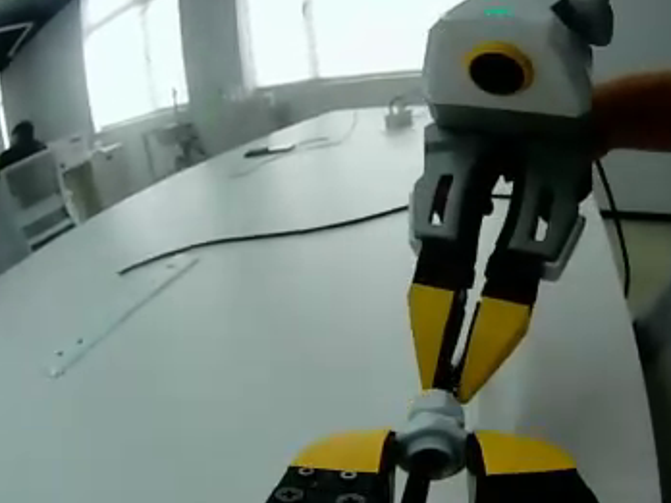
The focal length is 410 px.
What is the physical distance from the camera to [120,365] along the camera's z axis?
394 mm

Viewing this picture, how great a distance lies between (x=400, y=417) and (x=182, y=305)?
0.323 metres

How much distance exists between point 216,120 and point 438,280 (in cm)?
331.4

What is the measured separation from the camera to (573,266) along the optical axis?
1.353 feet

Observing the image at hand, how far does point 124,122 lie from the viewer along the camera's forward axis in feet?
12.403

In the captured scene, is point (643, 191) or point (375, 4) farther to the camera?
point (375, 4)

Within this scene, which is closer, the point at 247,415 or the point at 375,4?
the point at 247,415

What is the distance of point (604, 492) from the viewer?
17.8 cm

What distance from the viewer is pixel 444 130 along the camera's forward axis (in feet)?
0.641

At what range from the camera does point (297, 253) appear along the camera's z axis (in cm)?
56.8

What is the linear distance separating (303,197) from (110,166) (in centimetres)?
307.1

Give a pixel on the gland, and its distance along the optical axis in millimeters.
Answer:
[430, 436], 108 millimeters

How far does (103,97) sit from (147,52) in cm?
99.5

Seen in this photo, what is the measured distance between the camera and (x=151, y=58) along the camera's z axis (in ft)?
10.910

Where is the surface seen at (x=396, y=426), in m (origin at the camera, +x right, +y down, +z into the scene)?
(0.039, 0.128, 0.276)

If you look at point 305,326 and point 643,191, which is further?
point 643,191

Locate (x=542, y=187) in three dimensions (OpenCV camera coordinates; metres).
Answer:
(0.092, -0.029, 0.165)

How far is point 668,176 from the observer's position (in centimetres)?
182.3
